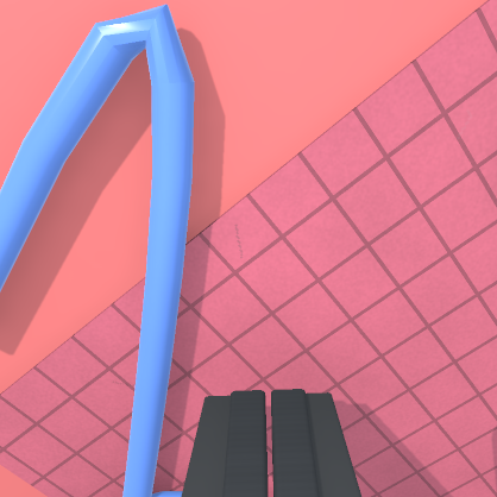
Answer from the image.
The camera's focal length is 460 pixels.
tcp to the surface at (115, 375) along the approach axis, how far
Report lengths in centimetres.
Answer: About 1.2 cm
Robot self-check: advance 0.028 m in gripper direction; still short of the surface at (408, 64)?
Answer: No
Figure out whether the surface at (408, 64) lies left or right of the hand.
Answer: Right
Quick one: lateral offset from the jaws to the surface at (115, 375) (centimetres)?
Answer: Left 3.3 cm
